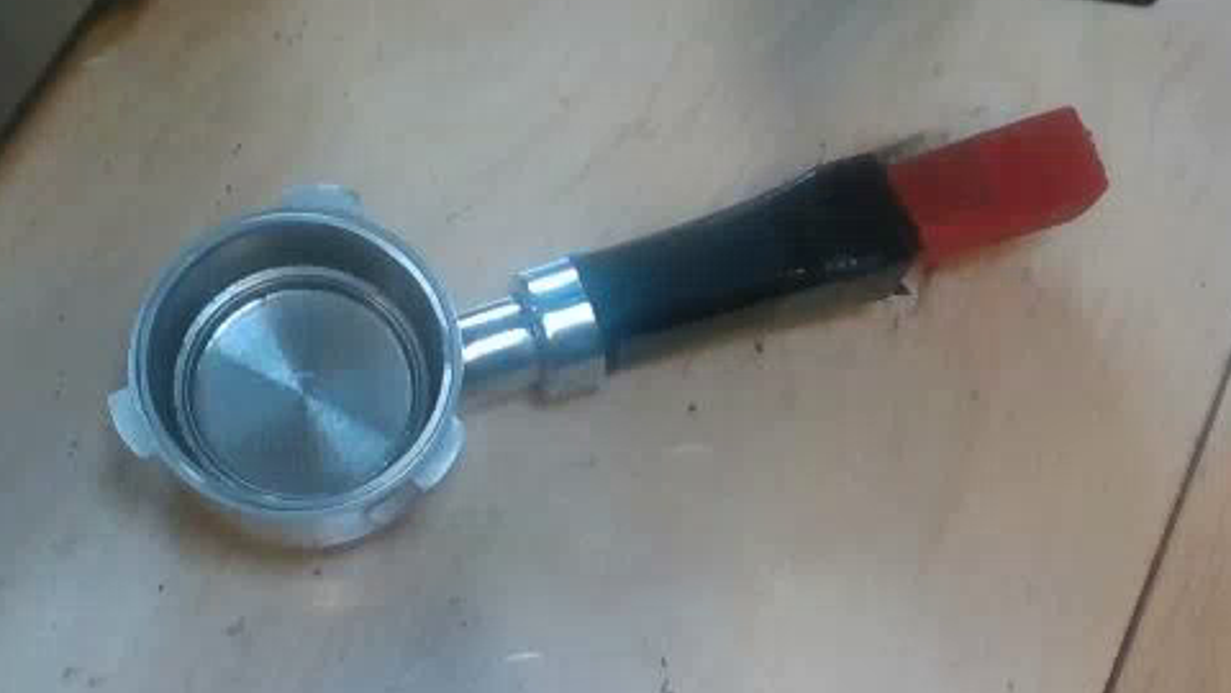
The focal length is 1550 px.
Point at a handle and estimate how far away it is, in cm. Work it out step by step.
Location: (834, 227)
Edges: (595, 316), (904, 213)
Span in pixels = sqrt((904 - 595)^2 + (316 - 213)^2) = 326 px
Actual span: about 7.0 cm
Depth = focal length * actual span / span in pixels = 1550 * 7.0 / 326 = 33.3 cm
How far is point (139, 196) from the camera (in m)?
0.33
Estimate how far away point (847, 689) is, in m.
0.32
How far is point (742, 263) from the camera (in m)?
0.32
